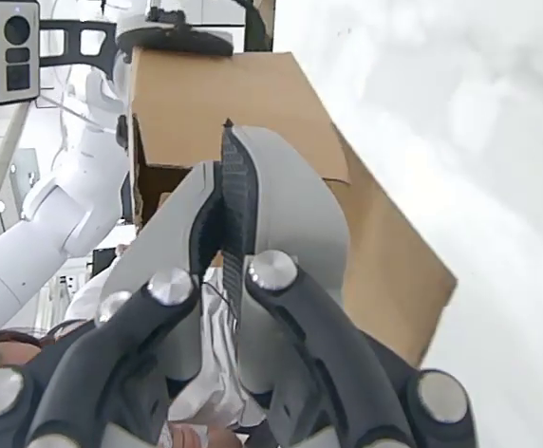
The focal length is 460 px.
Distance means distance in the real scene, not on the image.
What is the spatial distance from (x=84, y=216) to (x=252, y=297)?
0.522 meters

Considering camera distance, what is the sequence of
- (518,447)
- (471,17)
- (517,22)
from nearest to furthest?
(517,22) < (471,17) < (518,447)

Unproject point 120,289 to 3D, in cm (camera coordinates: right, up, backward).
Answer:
(-3.1, -1.3, -9.2)

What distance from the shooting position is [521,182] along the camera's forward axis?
0.934 ft

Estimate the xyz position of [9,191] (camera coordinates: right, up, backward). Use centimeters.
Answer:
(-340.3, 40.4, -556.7)

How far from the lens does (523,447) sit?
1.067ft

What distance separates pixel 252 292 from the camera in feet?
0.274

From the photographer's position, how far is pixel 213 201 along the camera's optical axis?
0.350 feet

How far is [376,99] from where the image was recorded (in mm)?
419

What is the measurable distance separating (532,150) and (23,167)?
20.971 ft

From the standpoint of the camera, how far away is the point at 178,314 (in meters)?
0.084

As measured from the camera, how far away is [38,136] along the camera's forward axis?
5.739 metres

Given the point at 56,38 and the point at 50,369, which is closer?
the point at 50,369

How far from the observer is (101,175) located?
0.508 metres

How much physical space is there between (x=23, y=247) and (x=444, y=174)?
1.594ft

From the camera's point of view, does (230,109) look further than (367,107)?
No

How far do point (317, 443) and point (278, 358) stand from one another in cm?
2.2

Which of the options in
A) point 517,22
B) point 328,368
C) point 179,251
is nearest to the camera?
point 328,368

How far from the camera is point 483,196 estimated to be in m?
0.318

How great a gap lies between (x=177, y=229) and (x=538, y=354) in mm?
281

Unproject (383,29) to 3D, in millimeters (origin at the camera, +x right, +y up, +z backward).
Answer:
(98, 172, -387)

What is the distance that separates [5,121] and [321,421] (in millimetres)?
7037

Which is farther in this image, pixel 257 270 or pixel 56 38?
pixel 56 38
